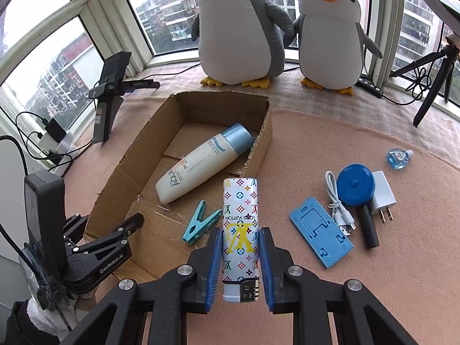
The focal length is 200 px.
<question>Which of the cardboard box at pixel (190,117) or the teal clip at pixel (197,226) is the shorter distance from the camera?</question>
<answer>The teal clip</answer>
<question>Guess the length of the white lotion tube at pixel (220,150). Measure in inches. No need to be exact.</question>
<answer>Around 6 inches</answer>
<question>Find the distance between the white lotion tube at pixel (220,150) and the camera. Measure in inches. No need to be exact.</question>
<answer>Around 9 inches</answer>
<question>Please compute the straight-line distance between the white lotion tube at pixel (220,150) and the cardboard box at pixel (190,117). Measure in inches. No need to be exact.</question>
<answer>Around 5 inches</answer>
